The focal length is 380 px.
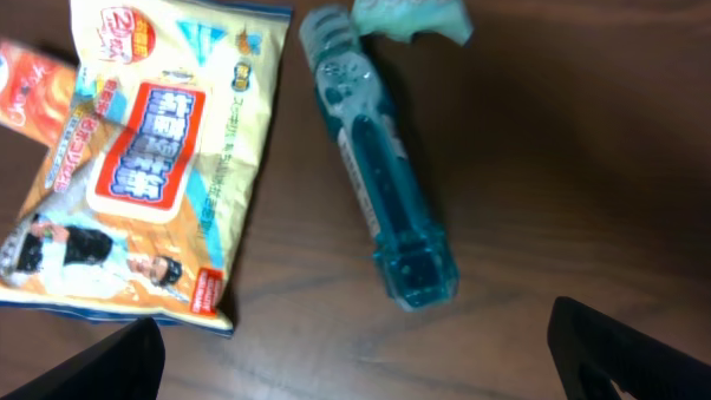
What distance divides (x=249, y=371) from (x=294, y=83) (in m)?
0.191

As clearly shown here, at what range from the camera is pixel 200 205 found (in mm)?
220

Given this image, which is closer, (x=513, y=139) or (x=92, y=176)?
(x=92, y=176)

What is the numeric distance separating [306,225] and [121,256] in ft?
0.351

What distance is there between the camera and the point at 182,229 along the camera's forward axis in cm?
21.3

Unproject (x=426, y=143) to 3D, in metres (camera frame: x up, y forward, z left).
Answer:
(0.037, 0.255, -0.047)

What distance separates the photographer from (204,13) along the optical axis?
0.771 feet

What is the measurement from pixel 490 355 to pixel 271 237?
0.506 ft

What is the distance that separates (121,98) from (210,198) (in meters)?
0.084

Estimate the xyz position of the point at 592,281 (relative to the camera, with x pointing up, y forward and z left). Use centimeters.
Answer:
(-5.0, 23.8, -14.6)

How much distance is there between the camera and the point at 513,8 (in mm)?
270

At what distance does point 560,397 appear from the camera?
8.97 inches

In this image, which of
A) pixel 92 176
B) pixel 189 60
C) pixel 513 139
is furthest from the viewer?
pixel 513 139

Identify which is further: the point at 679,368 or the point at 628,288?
the point at 628,288

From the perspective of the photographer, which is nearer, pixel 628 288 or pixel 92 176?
pixel 92 176

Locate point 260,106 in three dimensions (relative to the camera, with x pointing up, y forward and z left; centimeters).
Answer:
(6.0, 24.5, 6.1)

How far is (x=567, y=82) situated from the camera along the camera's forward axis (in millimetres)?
260

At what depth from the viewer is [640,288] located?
0.237m

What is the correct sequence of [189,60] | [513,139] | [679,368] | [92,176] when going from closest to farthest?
[679,368] → [92,176] → [189,60] → [513,139]

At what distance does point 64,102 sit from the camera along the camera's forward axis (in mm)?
238

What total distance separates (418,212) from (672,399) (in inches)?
5.03

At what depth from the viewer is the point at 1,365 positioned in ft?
0.779

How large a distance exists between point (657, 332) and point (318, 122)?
9.70 inches
